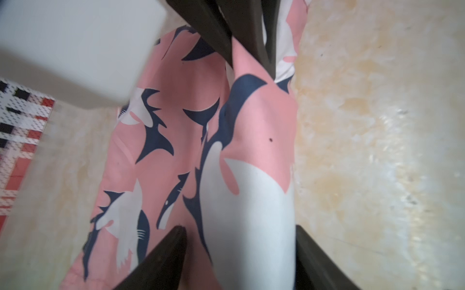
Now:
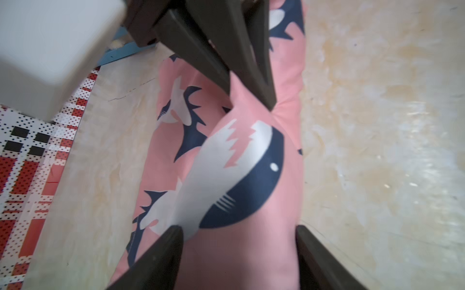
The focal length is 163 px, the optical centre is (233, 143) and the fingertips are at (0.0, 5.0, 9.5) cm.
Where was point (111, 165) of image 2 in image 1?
[80, 161]
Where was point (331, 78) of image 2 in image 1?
[298, 86]
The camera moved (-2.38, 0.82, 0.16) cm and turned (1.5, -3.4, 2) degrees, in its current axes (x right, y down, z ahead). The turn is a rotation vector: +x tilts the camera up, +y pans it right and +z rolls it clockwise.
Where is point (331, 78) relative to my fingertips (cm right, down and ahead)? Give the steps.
In image 1: (298, 86)
Lens distortion: small
With the camera's turn undone = (298, 86) rotated by (-1.5, 3.4, -2) degrees = (307, 87)
Shift in x = 307 - 331 = -24 px
Pixels from centre = 307 - 233 = 74 px
Depth = (focal length · move right - pixels from centre · move ahead) / shift = (163 · (-2.38) - 74 · 0.16) / (-24) = (-387.94 - 11.84) / (-24) = -399.78 / (-24) = 16.7 cm
Right of the camera ≈ 10.0 cm
Down from the camera ≈ -6.2 cm
Offset = (right, down, depth) - fingertips = (10.0, -6.2, 16.7) - (0.0, 5.0, 9.5) = (10.0, -11.2, 7.2) cm
If I closed now, would that point be between the fingertips? no
